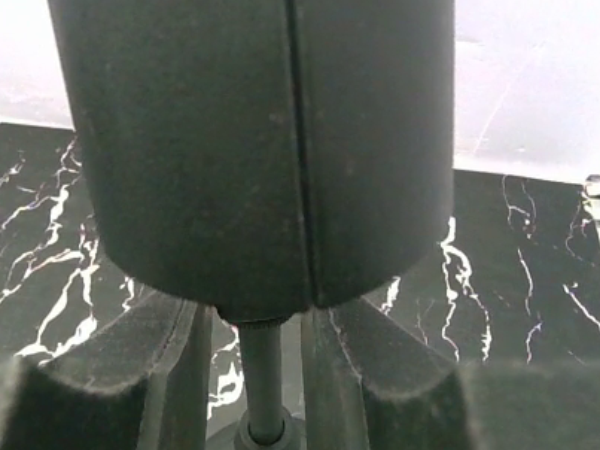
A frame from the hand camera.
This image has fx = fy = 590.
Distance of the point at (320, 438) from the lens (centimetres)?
9.6

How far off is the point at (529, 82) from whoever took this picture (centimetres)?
42.2

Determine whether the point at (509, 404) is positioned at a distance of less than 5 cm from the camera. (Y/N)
Y

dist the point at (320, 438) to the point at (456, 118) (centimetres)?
39.8

